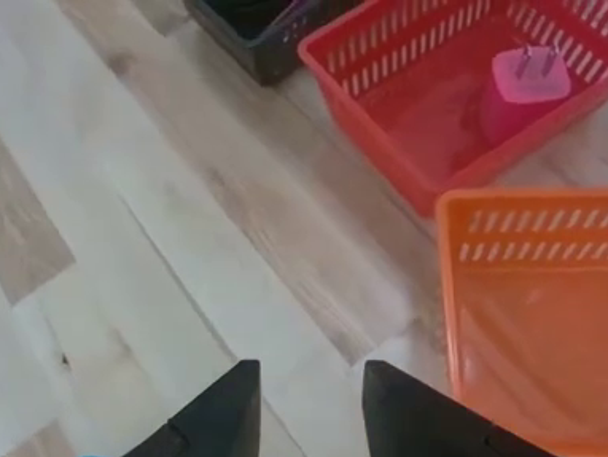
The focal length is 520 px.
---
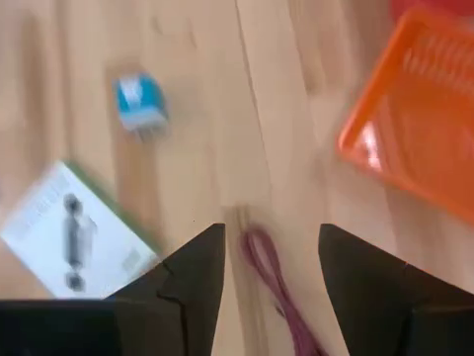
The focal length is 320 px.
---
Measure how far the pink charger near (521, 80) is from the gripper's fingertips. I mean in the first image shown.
23.3 centimetres
